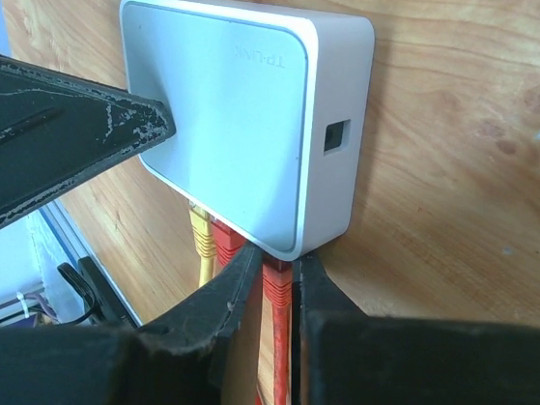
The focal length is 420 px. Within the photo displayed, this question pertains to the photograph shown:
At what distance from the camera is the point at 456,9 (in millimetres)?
88

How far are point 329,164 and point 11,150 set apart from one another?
0.102 meters

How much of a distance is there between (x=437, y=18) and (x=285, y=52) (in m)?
0.035

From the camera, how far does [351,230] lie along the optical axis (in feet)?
0.433

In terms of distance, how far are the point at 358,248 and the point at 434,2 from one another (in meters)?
0.073

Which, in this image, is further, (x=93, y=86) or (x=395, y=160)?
(x=93, y=86)

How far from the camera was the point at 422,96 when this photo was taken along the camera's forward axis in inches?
3.94

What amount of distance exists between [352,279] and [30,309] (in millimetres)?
656

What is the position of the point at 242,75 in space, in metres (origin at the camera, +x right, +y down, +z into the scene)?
(-0.007, -0.034, 0.113)

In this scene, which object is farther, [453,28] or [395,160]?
[395,160]

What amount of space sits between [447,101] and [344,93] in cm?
2.5

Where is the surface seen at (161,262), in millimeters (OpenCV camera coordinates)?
(-67, 38, 263)

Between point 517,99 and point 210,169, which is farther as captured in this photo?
point 210,169

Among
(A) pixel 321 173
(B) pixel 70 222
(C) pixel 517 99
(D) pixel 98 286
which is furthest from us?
(B) pixel 70 222

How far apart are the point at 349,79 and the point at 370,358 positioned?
0.084 meters

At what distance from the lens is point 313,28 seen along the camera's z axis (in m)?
0.091

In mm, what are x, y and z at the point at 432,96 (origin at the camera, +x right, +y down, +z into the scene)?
(39, -26, 98)

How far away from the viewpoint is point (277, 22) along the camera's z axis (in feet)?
0.320

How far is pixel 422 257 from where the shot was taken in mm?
114

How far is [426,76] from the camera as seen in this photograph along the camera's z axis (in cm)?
9.8

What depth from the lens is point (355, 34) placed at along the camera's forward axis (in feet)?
0.323

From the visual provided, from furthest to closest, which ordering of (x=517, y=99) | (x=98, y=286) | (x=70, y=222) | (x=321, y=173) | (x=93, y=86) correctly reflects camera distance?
(x=70, y=222) > (x=98, y=286) > (x=93, y=86) > (x=321, y=173) > (x=517, y=99)

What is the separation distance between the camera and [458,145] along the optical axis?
97 millimetres
